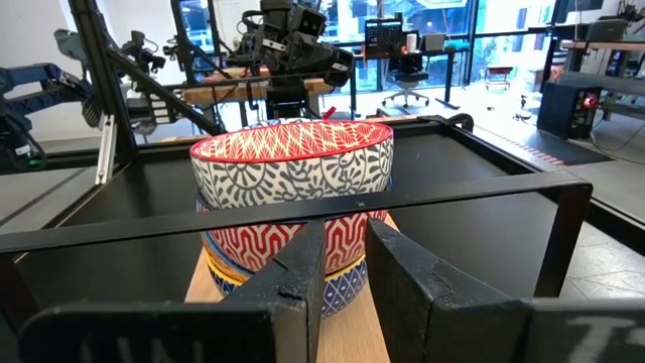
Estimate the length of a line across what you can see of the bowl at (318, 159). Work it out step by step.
Actual size ≈ 10.8 cm
Edges: (194, 172), (392, 151)
Apparent size = √((392 − 194)² + (172 − 151)²) = 199 px
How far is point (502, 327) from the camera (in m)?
0.042
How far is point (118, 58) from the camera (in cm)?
71.4
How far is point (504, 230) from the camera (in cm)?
38.2
